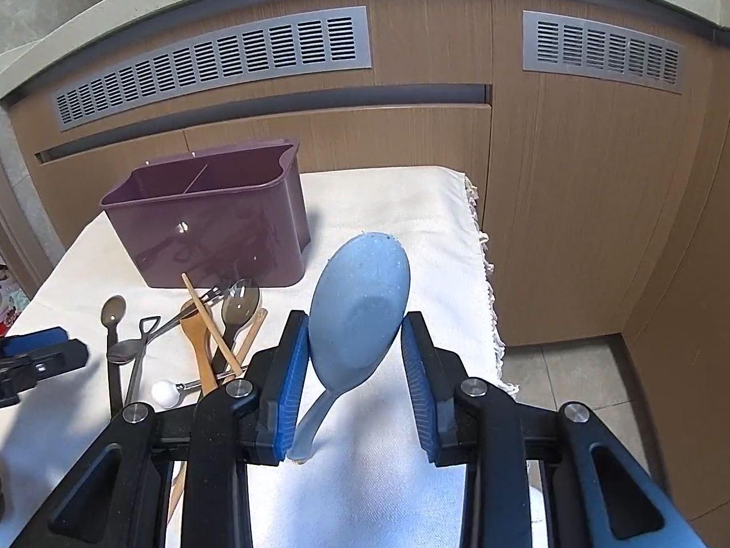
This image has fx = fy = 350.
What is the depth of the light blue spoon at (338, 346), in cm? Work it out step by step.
True span ≈ 2.5 cm
Endpoints: (309, 340), (383, 357)
Span in the image = √((383 - 309)² + (357 - 340)²) = 76 px
Depth = focal length × true span / span in the image = 350 × 2.5 / 76 = 11.5 cm
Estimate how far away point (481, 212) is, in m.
0.503
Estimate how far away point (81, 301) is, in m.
0.311
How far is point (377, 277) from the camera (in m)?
0.108
